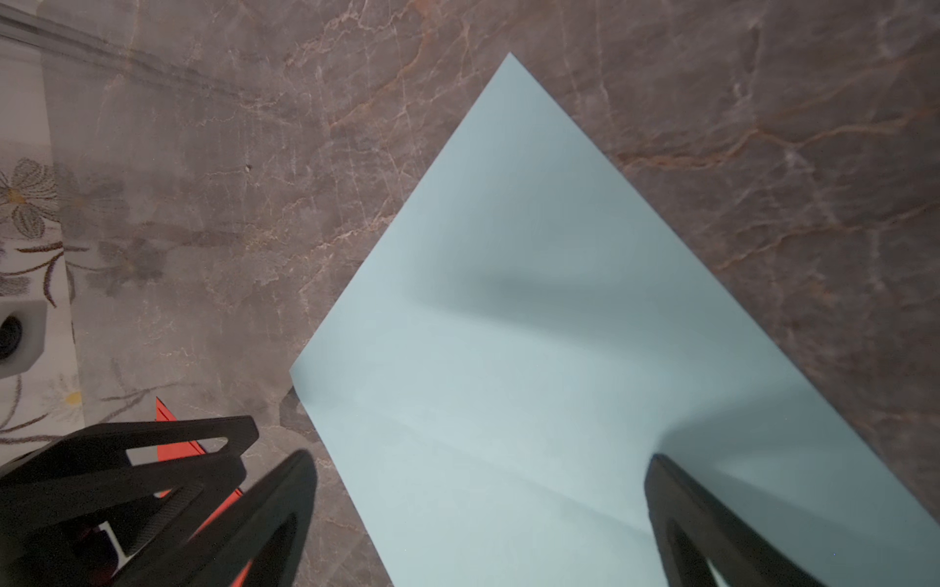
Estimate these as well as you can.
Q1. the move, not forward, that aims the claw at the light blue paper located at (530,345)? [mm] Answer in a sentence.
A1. In the wrist camera view, aligning the jaws with the light blue paper takes a move of 18 mm right and 21 mm up.

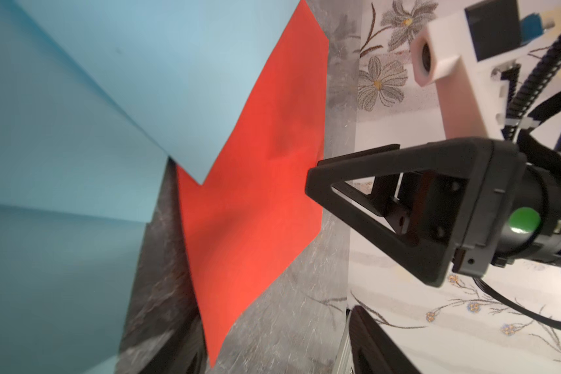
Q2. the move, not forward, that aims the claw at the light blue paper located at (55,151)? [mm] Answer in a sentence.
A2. In the wrist camera view, aligning the jaws with the light blue paper located at (55,151) takes a move of 50 mm left and 74 mm up.

